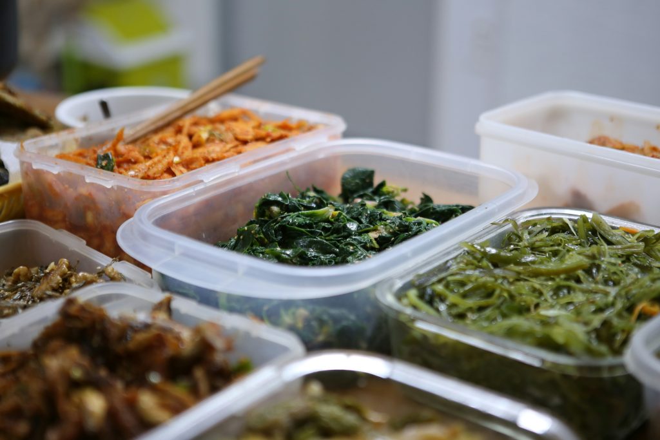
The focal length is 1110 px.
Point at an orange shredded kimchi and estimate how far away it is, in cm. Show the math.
Position in the image: (191, 143)
Edges: (56, 156), (315, 126)
Span in the image = sqrt((315 - 56)^2 + (156 - 126)^2) = 261 px
Physical span: about 16.6 cm
Depth = focal length * physical span / span in the image = 1110 * 16.6 / 261 = 70.6 cm
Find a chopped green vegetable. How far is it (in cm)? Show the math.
Position in the image: (336, 223)
Edges: (217, 243), (468, 205)
Span in the image = sqrt((468 - 217)^2 + (243 - 205)^2) = 254 px
Physical span: about 14.2 cm
Depth = focal length * physical span / span in the image = 1110 * 14.2 / 254 = 62.1 cm
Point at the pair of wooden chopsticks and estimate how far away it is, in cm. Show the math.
Position in the image: (198, 98)
Edges: (124, 141), (265, 59)
Span in the image = sqrt((265 - 124)^2 + (141 - 59)^2) = 163 px
Physical span: about 10.9 cm
Depth = focal length * physical span / span in the image = 1110 * 10.9 / 163 = 74.2 cm
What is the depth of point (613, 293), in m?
0.54
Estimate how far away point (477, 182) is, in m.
0.66
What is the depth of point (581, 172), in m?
0.67
